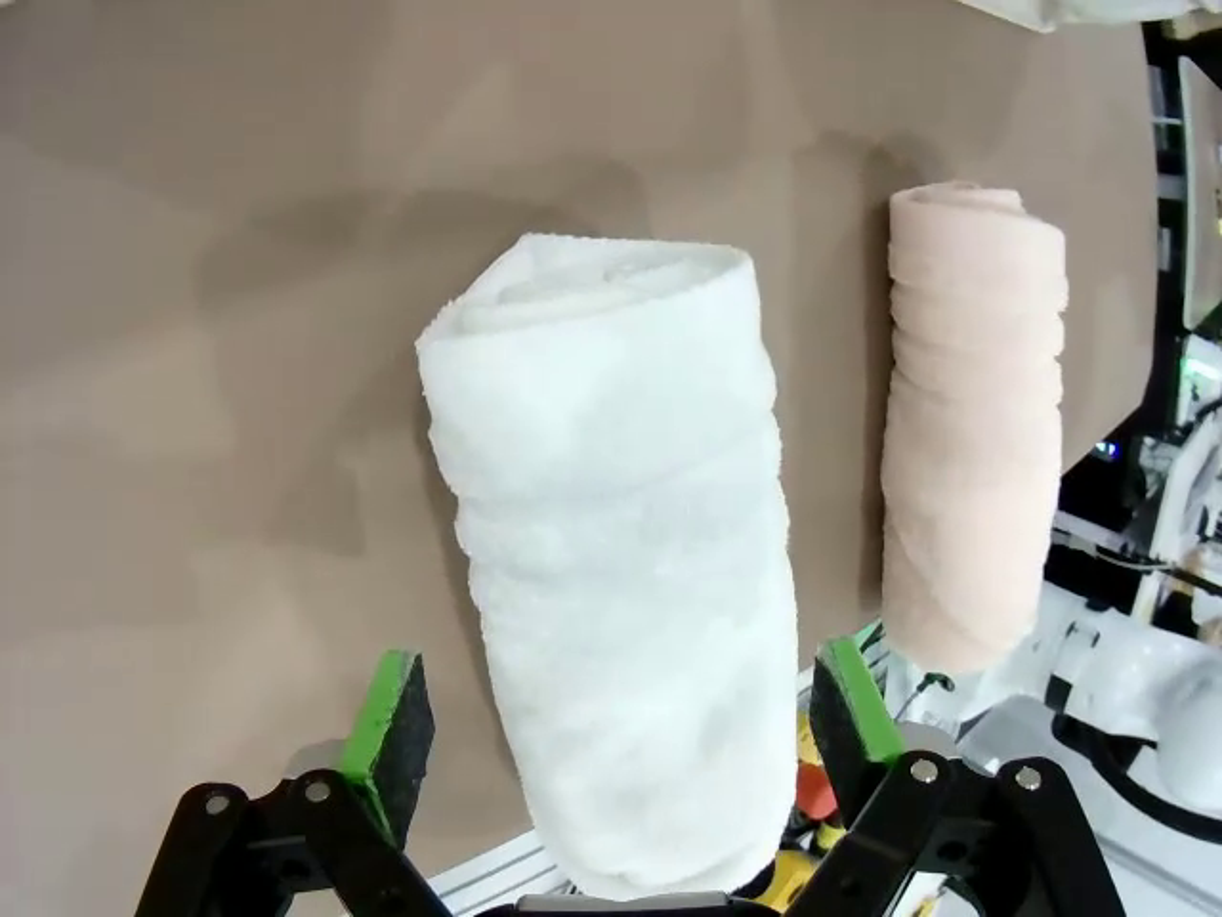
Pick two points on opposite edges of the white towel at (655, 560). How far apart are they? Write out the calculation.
Physical size ≈ 8.5 cm
Opposite edges: (468, 579), (787, 547)
Apparent size = √((787 − 468)² + (579 − 547)²) = 321 px
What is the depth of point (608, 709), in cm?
16.9
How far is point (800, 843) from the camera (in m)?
0.63
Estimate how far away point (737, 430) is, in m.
0.16
